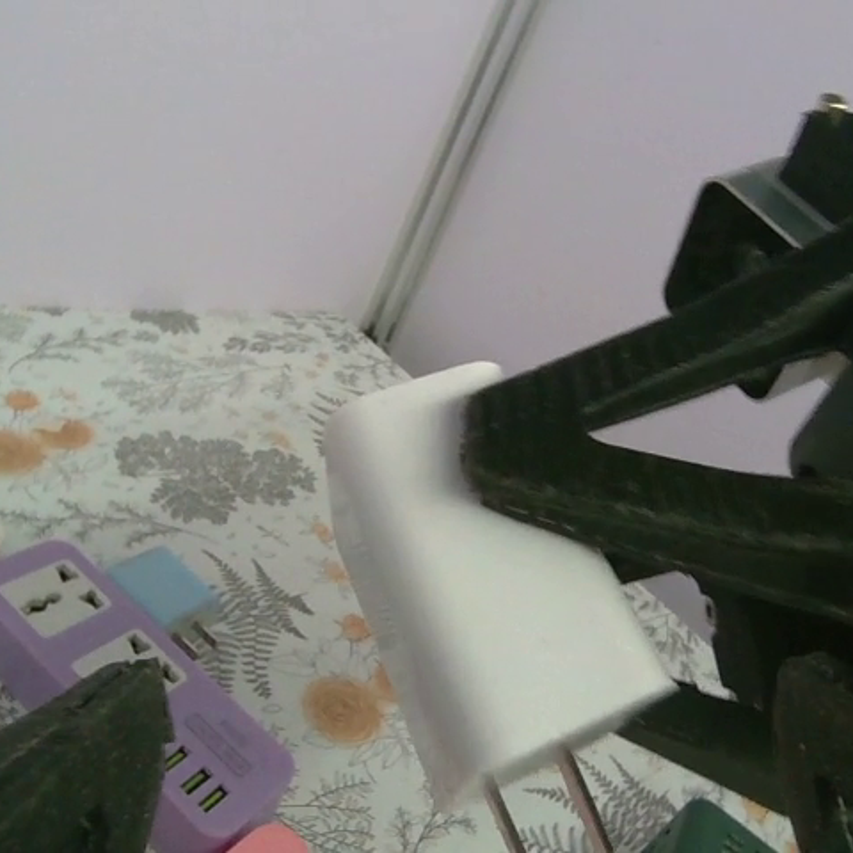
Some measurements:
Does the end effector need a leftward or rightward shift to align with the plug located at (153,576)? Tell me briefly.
For the plug located at (153,576), it's left.
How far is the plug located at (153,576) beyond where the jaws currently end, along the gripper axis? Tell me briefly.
The plug located at (153,576): 0.227 m.
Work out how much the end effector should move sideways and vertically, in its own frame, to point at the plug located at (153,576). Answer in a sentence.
It's 0.147 m to the left and 0.148 m down in the gripper's frame.
